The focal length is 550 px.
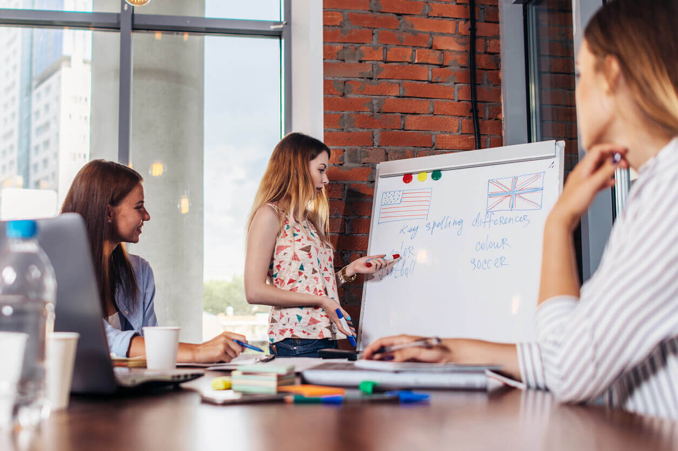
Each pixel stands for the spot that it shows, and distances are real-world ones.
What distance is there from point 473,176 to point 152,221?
177 centimetres

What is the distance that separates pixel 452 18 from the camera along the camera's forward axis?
3012 millimetres

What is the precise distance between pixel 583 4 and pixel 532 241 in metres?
1.03

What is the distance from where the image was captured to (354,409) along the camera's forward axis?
0.73 m

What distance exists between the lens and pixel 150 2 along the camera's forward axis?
3127 millimetres

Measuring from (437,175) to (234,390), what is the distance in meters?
1.74

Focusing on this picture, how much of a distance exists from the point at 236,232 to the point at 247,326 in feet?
1.73

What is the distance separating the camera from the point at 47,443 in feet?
1.82

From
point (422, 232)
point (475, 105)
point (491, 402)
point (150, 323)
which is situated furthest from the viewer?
point (475, 105)

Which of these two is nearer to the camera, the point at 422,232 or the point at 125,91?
the point at 422,232

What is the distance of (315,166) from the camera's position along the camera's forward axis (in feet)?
7.96

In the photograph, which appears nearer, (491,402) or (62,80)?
(491,402)

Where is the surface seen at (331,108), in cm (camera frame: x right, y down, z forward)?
(-4, -60, 283)

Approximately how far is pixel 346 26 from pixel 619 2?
84.5 inches

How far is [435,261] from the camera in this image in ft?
7.46

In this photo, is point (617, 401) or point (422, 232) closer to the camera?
point (617, 401)

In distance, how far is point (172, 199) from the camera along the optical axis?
3082 millimetres

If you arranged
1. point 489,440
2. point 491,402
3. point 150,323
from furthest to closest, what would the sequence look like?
1. point 150,323
2. point 491,402
3. point 489,440

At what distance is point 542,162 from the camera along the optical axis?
2.18 metres

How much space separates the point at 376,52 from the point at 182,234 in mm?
1440

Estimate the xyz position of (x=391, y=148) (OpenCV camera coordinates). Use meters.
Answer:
(0.27, -0.40, 2.88)

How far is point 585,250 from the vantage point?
2.31 meters

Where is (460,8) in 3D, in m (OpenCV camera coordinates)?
(0.66, -1.18, 3.02)
